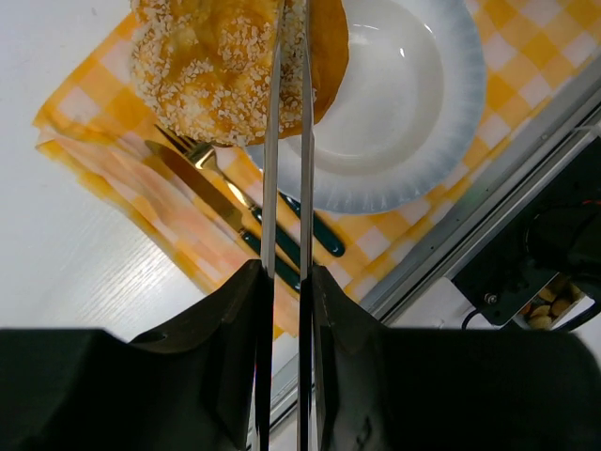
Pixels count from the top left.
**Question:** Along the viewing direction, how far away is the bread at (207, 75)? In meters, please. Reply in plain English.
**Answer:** The range from the camera to the bread at (207, 75) is 0.167 metres.

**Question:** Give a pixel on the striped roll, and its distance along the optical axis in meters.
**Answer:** I can't spot any striped roll.

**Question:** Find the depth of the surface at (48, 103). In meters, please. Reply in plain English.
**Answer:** The surface at (48, 103) sits 0.288 metres from the camera.

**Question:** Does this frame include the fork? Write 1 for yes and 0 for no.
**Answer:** 1

